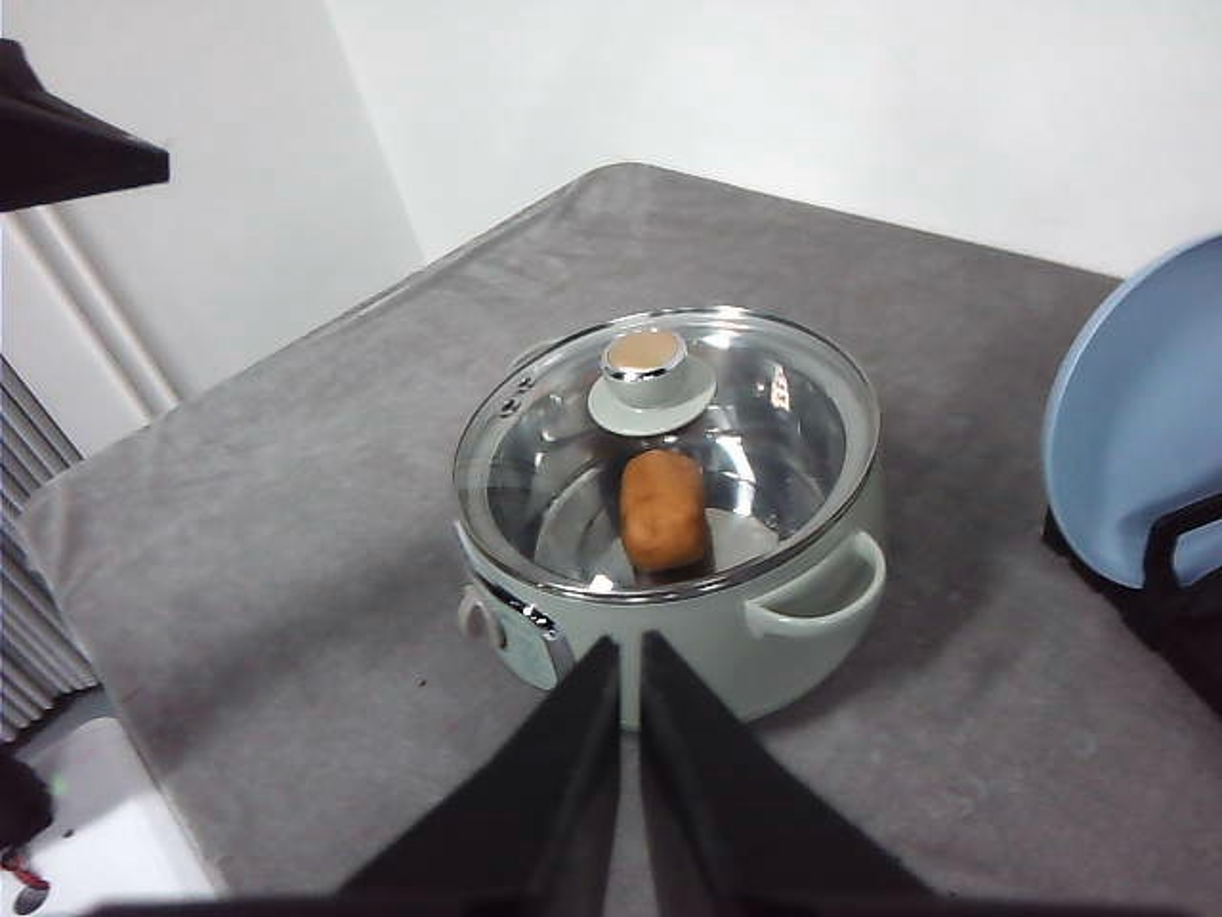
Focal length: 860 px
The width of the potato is 2.0 in.
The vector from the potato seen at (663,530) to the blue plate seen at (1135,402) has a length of 10.5 in.
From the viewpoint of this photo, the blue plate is 18.7 in away.
